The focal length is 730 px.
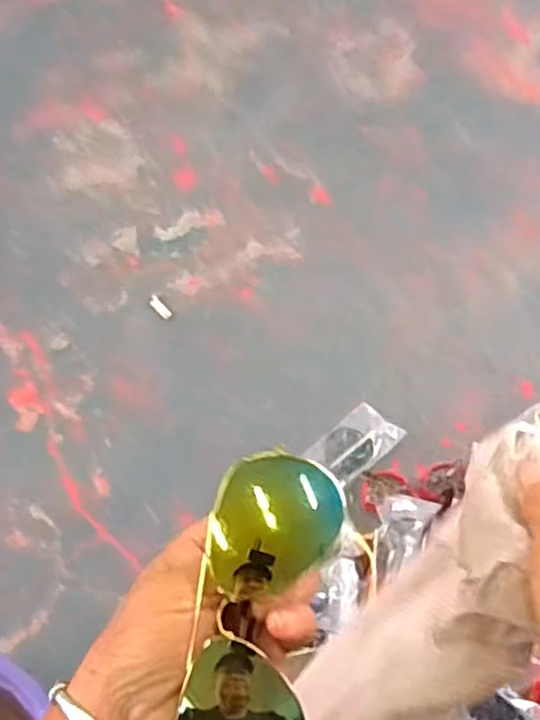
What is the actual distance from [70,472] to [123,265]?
31.9 centimetres

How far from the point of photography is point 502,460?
13.10 inches

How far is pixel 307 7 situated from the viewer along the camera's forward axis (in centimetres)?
138.7

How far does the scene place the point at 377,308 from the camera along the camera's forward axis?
100.9 centimetres

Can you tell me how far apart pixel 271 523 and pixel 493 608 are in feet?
0.332

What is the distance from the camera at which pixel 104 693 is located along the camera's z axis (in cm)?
26.3

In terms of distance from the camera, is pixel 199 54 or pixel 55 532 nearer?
pixel 55 532

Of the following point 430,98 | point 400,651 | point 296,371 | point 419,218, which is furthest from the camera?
point 430,98

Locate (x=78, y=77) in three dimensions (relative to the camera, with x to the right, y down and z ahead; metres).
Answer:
(-0.306, -0.435, 1.276)

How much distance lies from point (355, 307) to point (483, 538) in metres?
0.715

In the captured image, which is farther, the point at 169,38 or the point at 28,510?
the point at 169,38

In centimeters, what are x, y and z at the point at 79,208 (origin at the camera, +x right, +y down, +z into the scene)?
(-27.5, -20.8, 111.5)

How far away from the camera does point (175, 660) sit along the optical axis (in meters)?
0.263

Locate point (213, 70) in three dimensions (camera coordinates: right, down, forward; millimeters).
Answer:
(-91, -446, 1280)

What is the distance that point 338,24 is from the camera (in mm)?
1359

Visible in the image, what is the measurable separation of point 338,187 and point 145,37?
17.62 inches

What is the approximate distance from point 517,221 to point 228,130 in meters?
0.454

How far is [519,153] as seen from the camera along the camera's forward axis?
3.856 ft

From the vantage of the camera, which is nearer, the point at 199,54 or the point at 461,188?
the point at 461,188

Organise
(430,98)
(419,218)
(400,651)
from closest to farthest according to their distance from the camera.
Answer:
(400,651) → (419,218) → (430,98)

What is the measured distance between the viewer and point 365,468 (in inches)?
34.16

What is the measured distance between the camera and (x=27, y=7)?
140.0 cm

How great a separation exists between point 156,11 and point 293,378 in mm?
739
